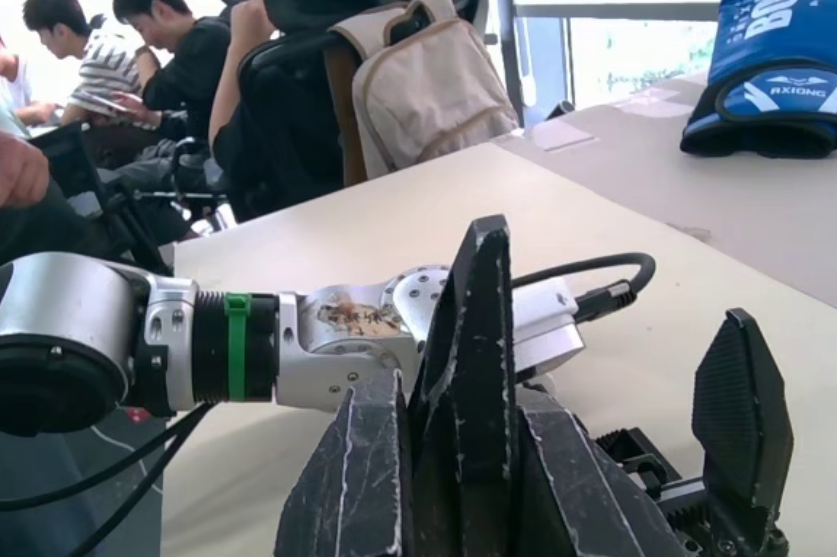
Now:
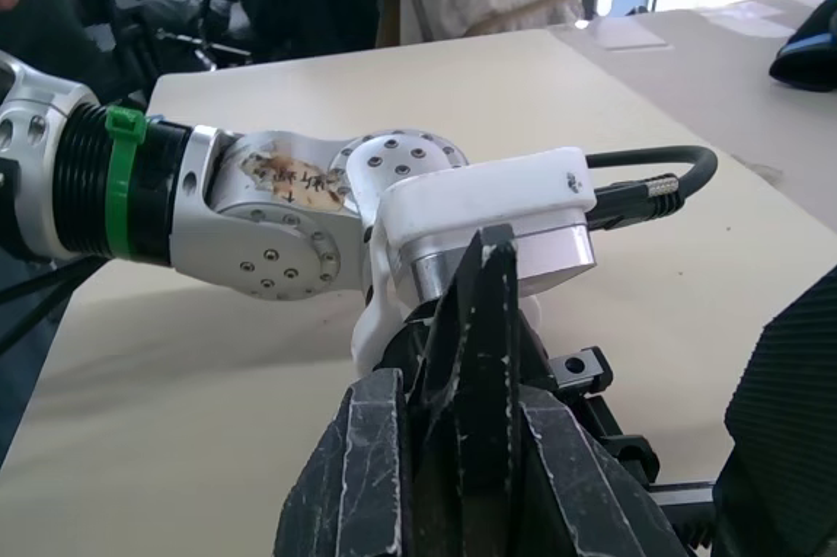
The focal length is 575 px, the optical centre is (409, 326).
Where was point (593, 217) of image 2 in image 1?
[578, 315]
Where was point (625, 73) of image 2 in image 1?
[566, 169]
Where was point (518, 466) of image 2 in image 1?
on the gripper
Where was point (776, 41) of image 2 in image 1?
[680, 119]
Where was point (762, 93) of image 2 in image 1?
[678, 166]
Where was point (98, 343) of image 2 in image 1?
[204, 482]
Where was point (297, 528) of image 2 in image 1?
on the gripper
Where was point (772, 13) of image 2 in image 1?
[671, 95]
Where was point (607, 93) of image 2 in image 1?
[556, 190]
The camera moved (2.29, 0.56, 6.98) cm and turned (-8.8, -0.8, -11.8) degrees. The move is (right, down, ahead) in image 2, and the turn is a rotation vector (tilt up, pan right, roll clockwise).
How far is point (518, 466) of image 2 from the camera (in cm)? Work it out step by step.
Same point in image 1: it moves with the camera, so can't triangulate
Depth by eye ≈ 7.1 cm
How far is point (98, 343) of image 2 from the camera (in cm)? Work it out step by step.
Same point in image 1: (204, 482)
Lens distortion: small
Without the rotation = (204, 482) rotated by (8.8, 0.8, 11.8) degrees = (200, 348)
Shift in x = 200 − 98 = 102 px
Pixels from centre = 200 − 409 = -209 px
Depth = (focal length × move right − pixels from centre × move ahead) ÷ shift = (575 × 2.29 − (-209) × 6.98) ÷ 102 = (1316.75 − (-1458.82)) ÷ 102 = 2775.57 ÷ 102 = 27.2 cm
